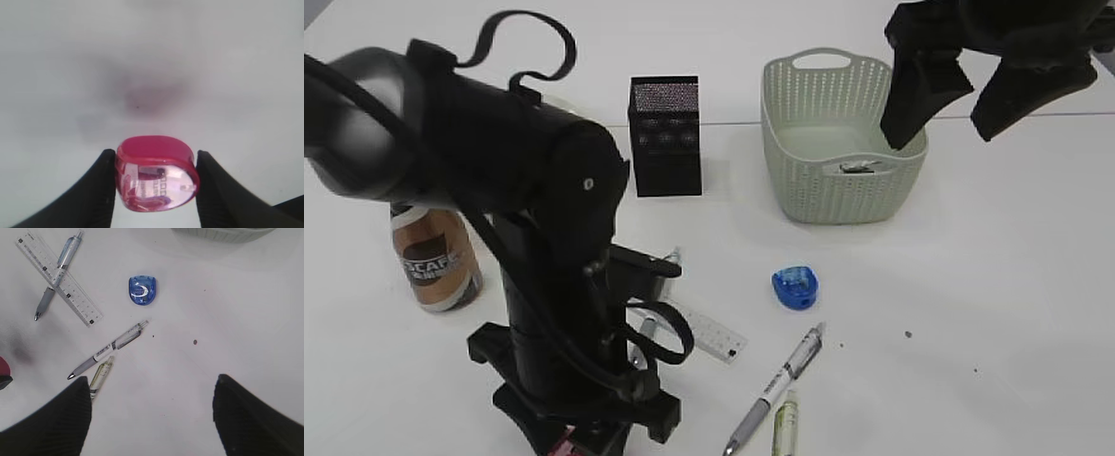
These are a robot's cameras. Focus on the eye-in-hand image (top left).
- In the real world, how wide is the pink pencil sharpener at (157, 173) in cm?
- 3.5 cm wide.
